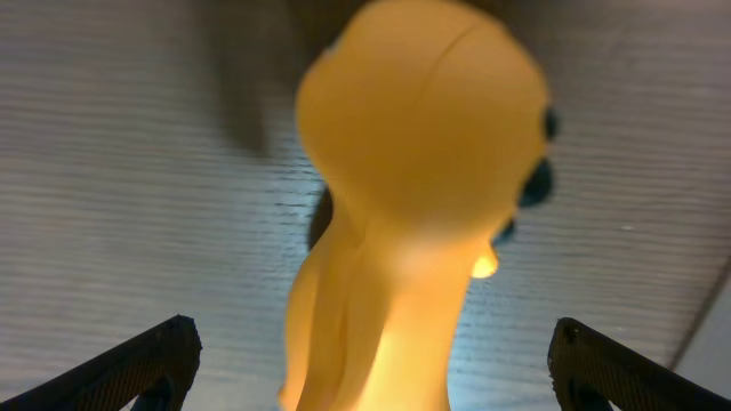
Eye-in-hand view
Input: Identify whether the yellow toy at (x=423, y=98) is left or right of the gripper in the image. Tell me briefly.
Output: I'm going with right.
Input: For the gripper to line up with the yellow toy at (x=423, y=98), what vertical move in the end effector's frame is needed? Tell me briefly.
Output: That's 2.3 inches up, gripper frame.
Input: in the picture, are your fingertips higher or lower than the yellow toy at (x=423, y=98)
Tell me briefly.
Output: The fingertips are lower in the picture.
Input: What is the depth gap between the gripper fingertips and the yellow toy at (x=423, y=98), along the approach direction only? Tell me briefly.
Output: Estimated 0.5 inches.
